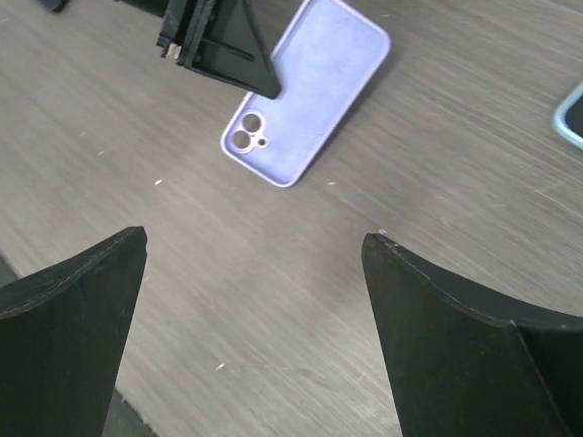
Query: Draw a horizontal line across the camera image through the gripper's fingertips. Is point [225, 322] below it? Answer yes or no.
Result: yes
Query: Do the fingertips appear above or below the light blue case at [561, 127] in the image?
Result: below
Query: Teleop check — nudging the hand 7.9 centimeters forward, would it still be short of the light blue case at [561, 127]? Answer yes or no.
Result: yes
